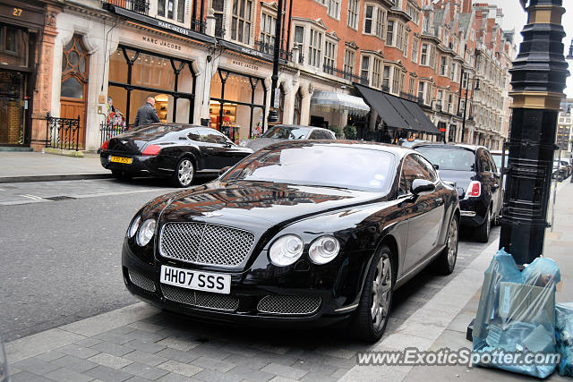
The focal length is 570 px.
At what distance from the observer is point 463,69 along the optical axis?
68625mm

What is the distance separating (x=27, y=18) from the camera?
1725 cm

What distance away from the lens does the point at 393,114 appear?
4212 centimetres

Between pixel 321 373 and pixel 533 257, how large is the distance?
179 cm

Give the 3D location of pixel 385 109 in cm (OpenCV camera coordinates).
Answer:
(711, -586, 4119)

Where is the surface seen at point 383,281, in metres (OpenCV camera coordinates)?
(0.75, 0.70, 4.45)

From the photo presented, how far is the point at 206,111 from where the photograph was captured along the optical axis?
25828 mm

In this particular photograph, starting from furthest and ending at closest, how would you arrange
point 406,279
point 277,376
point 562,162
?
point 562,162, point 406,279, point 277,376

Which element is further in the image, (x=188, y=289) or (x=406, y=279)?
(x=406, y=279)

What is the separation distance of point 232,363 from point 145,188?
947 centimetres

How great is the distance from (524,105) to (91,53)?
18073mm

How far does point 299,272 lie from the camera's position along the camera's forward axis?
3.74m

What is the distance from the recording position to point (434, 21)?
203 ft

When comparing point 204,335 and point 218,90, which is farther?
point 218,90

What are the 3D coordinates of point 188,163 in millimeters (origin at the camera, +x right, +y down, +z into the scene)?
(-2361, -669, 13797)

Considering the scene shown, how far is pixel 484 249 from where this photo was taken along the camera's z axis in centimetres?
866

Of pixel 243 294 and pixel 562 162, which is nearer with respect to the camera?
pixel 243 294

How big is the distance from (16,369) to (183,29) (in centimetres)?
2141

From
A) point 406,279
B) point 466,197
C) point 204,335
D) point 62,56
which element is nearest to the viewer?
point 204,335

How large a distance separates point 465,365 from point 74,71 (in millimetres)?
18291

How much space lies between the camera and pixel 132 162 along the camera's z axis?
12789 millimetres

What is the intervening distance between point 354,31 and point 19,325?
3921 cm

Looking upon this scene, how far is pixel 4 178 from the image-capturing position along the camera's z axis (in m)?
11.6
